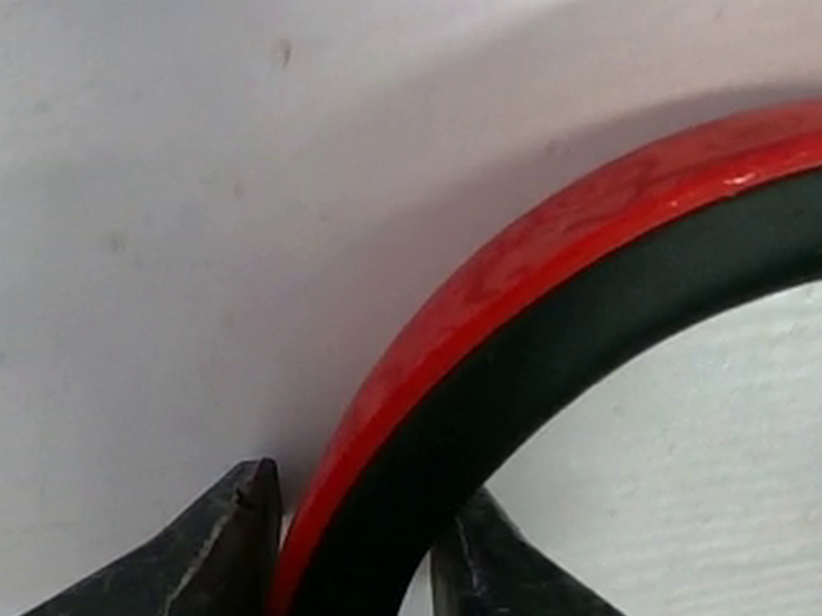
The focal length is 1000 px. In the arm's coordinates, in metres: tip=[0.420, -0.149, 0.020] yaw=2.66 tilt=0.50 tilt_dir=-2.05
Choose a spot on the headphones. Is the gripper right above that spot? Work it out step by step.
Headphones: at (739, 202)
Where the gripper would land: (352, 486)
Gap right in the picture ~ 0.042 m
Gap up in the picture ~ 0.050 m
Picture right, in the arm's axes = (cos(yaw), sin(yaw)) = (cos(2.66), sin(2.66)) = (-0.886, 0.463)
Picture up, in the arm's axes = (-sin(yaw), cos(yaw)) = (-0.463, -0.886)
Move = gap right * picture right + gap up * picture up = 0.042 * (-0.886, 0.463) + 0.050 * (-0.463, -0.886) = (-0.060, -0.025) m
Goal = tip + move = (0.420, -0.149) + (-0.060, -0.025) = (0.360, -0.174) m
Distance to move = sqrt((-0.060)**2 + (-0.025)**2) = 0.065 m
Lined up (within 0.02 m)? 0.065 >= 0.02, so no
